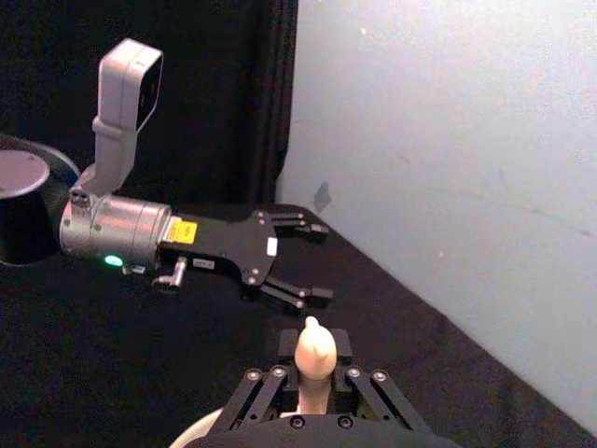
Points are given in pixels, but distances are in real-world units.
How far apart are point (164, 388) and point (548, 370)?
15.33 inches

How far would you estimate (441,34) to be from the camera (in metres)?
0.489

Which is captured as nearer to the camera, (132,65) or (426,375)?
(132,65)

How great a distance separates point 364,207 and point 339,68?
0.279 meters

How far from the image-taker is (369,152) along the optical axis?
0.640 metres

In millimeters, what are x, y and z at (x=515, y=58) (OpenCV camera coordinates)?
(242, -184, 402)

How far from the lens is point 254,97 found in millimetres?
889

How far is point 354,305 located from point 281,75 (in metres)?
0.604

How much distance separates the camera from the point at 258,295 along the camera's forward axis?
0.299 m

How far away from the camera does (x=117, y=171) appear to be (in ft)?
0.838

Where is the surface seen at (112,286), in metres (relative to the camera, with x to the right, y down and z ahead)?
(-0.229, 0.077, 0.455)

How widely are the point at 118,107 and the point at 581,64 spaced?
0.408 metres

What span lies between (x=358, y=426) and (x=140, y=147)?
0.839m

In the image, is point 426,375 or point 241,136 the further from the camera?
point 241,136

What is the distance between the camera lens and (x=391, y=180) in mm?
594

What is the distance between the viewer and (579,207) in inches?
13.93

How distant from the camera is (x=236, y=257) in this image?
30.6 cm

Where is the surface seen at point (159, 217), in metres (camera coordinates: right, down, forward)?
(-0.113, -0.006, 0.303)

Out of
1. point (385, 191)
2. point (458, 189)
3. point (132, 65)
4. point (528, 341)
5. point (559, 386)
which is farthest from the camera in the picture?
point (385, 191)

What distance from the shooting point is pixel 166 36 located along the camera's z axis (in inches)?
30.16

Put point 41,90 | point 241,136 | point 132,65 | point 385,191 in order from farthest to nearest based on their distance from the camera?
1. point 241,136
2. point 41,90
3. point 385,191
4. point 132,65

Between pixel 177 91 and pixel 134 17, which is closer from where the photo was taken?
pixel 134 17

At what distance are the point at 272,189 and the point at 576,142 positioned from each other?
71.0 centimetres
